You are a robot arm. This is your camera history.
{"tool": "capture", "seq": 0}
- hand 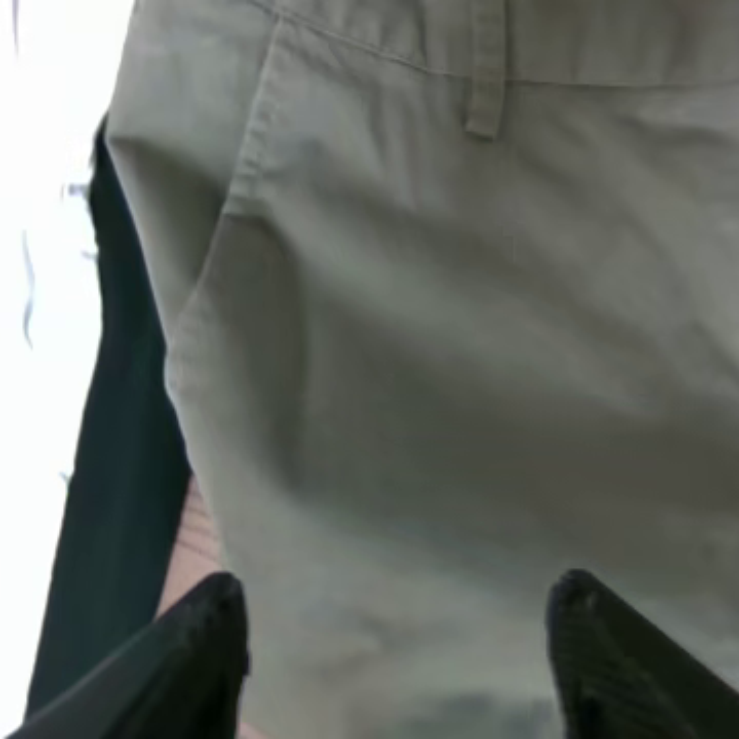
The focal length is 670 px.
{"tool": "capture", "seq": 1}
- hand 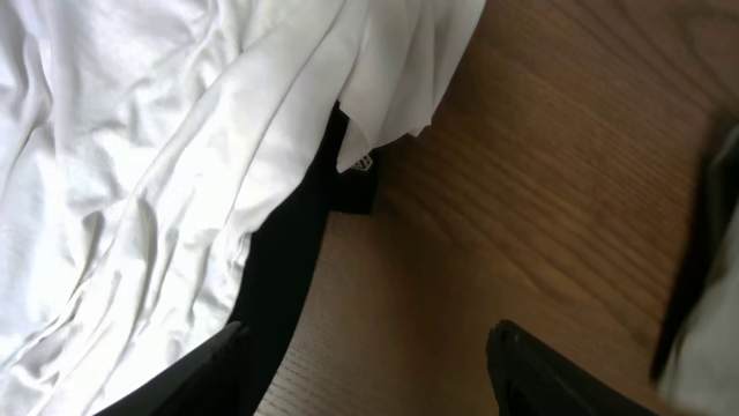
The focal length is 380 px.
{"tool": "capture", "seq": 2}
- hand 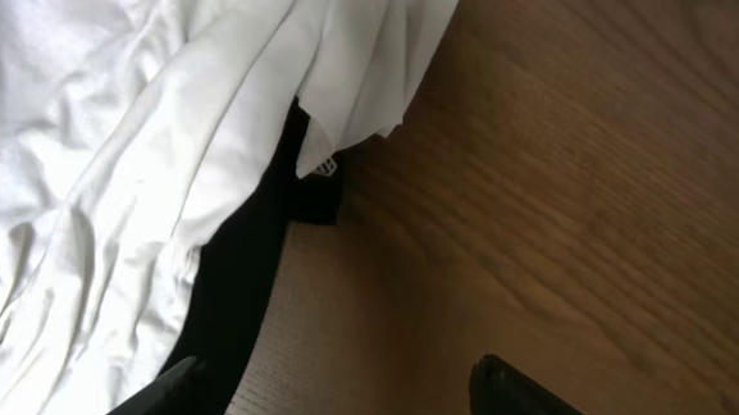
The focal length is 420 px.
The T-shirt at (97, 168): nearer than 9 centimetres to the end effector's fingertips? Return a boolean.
False
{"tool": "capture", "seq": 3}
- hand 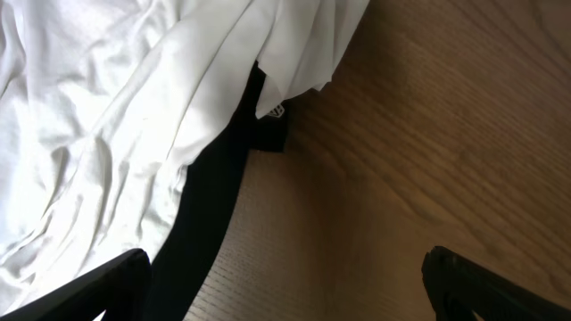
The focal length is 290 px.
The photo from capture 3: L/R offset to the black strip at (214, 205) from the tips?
5.9 centimetres to the left.
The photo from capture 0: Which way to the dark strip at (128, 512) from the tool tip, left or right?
Left.
